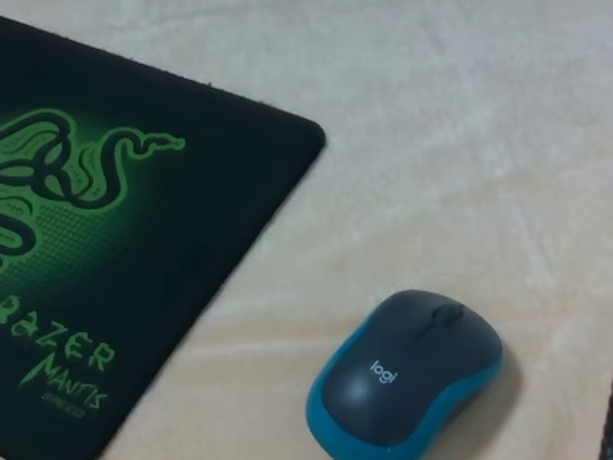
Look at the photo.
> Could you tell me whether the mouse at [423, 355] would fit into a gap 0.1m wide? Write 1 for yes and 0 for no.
1
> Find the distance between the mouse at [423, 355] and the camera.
Approx. 37.5cm.
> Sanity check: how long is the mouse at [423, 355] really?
Approx. 9.1cm.
